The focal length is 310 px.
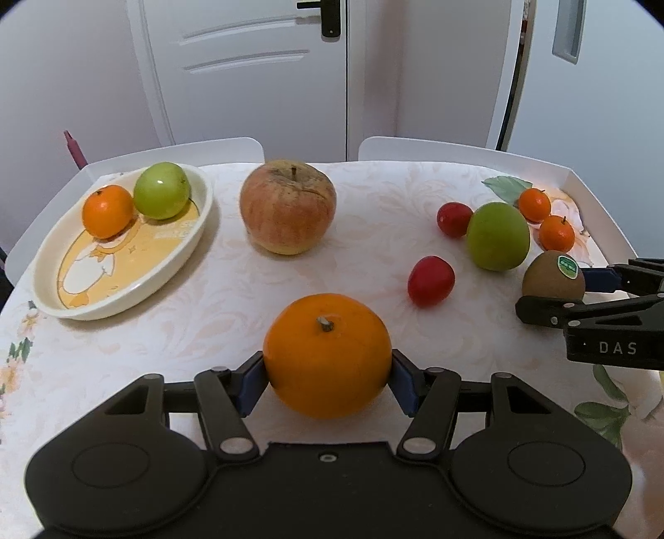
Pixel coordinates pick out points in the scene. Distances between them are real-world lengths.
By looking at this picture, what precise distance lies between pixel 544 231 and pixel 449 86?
15.62 inches

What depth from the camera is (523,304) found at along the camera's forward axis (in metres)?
0.18

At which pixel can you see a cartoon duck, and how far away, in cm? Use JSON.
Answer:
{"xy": [103, 270], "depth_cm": 22.5}

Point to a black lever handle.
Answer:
(329, 16)

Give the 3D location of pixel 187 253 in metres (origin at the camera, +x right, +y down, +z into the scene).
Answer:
(-0.104, -0.024, 0.211)

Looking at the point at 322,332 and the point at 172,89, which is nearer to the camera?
the point at 322,332

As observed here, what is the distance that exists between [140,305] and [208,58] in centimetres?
113.5

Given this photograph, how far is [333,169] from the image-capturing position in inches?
12.34

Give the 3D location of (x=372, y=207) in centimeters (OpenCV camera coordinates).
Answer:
(3.9, -7.1, 27.4)

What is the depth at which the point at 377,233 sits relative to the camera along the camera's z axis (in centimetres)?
25.1

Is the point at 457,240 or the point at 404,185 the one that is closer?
the point at 457,240

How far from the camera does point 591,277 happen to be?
0.561 ft

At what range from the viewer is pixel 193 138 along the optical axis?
1.13 metres

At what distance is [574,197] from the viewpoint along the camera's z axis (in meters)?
0.28

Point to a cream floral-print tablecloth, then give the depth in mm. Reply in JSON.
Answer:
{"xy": [373, 194], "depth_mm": 288}

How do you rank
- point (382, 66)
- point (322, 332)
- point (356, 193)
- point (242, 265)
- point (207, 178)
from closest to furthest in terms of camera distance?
point (322, 332)
point (242, 265)
point (207, 178)
point (356, 193)
point (382, 66)

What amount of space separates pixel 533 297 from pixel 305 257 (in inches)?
6.57

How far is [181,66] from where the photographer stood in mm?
875

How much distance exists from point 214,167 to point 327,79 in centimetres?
88.6

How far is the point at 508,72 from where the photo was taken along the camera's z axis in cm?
26.5
